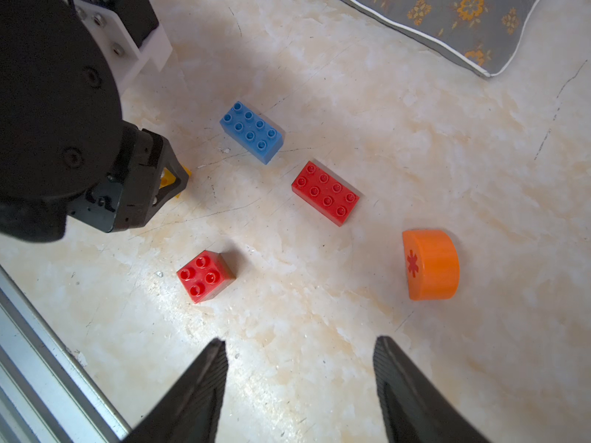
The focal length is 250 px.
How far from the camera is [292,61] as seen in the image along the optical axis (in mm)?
306

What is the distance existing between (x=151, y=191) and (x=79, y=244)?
0.526 ft

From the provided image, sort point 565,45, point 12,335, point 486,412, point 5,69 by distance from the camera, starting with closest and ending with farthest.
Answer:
point 5,69 → point 486,412 → point 12,335 → point 565,45

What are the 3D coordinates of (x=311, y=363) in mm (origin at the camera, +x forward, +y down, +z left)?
(242, 128, -16)

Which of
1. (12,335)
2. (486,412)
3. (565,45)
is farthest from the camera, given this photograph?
(565,45)

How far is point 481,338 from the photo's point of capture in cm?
24.1

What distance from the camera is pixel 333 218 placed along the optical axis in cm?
25.4

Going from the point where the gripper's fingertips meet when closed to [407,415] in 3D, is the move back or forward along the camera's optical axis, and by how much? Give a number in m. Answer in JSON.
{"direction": "back", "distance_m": 0.027}

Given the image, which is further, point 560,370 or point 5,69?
point 560,370

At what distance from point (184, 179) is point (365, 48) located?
0.264m

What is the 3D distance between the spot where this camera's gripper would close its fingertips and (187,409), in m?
0.043

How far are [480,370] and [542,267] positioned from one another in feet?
0.388

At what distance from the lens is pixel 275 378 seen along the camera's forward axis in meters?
0.240

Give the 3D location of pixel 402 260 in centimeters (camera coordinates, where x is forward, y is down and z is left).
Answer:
(25.8, 3.7, -11.2)

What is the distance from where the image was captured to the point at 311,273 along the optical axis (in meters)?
0.258

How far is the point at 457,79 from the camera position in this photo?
0.966 feet

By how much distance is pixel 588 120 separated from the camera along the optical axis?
0.280 metres

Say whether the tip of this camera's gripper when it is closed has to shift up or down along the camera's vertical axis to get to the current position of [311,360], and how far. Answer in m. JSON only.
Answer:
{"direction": "down", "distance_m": 0.076}

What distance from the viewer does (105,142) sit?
0.091 metres

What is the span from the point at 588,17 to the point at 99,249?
641mm

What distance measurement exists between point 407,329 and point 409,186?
139 millimetres

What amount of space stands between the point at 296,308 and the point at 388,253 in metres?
0.108

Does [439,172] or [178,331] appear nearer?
[178,331]

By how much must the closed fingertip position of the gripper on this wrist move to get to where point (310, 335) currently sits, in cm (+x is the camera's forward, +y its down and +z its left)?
(15.1, 5.5, -1.4)

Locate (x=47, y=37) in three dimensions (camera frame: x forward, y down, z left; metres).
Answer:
(0.072, -0.050, 0.072)

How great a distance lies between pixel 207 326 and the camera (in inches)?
9.87

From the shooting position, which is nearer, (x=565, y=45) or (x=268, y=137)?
(x=268, y=137)
